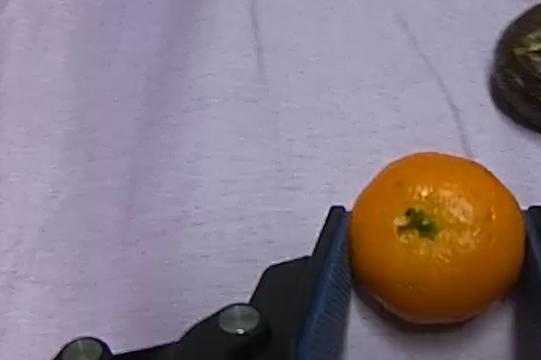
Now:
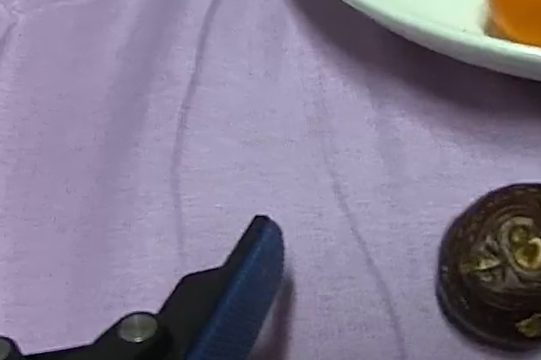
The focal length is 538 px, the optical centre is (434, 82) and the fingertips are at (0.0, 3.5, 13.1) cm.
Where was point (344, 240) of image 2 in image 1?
[408, 54]
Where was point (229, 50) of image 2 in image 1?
out of view
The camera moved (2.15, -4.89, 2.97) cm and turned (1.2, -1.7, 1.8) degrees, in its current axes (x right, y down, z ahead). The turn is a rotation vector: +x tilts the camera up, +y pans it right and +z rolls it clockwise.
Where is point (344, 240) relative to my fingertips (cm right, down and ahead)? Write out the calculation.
Same point in image 1: (408, 54)
Lens distortion: small
Corrected for the turn = (408, 54) rotated by (-1.2, 1.7, -1.8) degrees = (423, 66)
Parallax in y = 66 - 240 = -174 px
Pixels from centre = 66 - 82 = -16 px
Depth = (focal length × move down - pixels from centre × move ahead) / parallax = (538 × (-4.89) - (-16) × 2.97) / (-174) = (-2630.82 - (-47.52)) / (-174) = -2583.3 / (-174) = 14.8 cm
Right of the camera ≈ -2.6 cm
Down from the camera ≈ 4.5 cm
From the fingertips = (right, down, depth) - fingertips = (-2.6, 4.5, 14.8) - (0.0, 3.5, 13.1) = (-2.6, 1.0, 1.7) cm
Is that point where the fingertips would close? maybe
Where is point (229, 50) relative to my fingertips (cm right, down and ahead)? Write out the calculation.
Same point in image 1: out of view, so can't triangulate
Depth ≈ 19.0 cm
Right of the camera ≈ -7.7 cm
Down from the camera ≈ -1.2 cm
From the fingertips = (right, down, depth) - fingertips = (-7.7, -1.2, 19.0) - (0.0, 3.5, 13.1) = (-7.7, -4.7, 5.9) cm
Is that point where the fingertips would close? no
